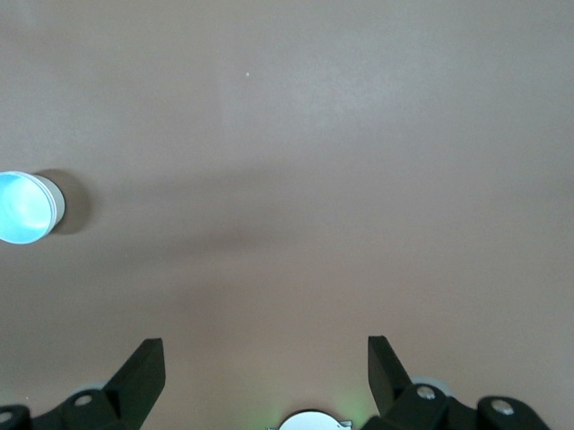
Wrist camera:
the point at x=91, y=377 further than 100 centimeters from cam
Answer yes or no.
no
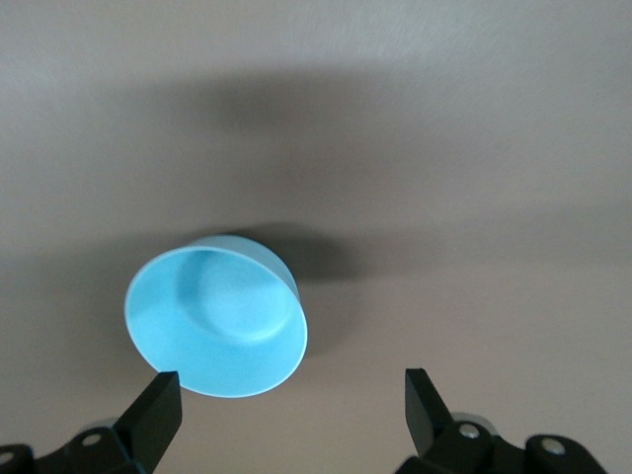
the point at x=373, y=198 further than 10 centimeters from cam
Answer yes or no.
yes
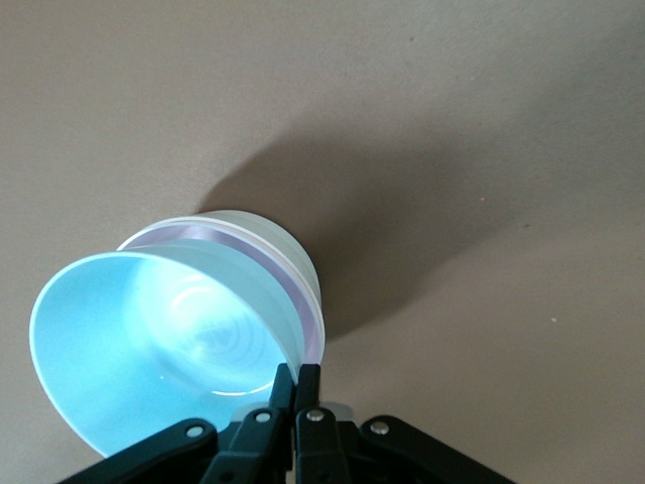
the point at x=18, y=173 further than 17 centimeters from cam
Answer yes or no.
yes
